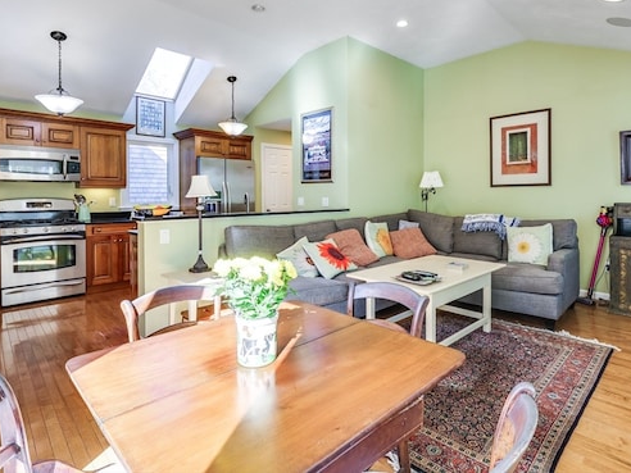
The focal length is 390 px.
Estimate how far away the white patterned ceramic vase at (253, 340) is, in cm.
117.7
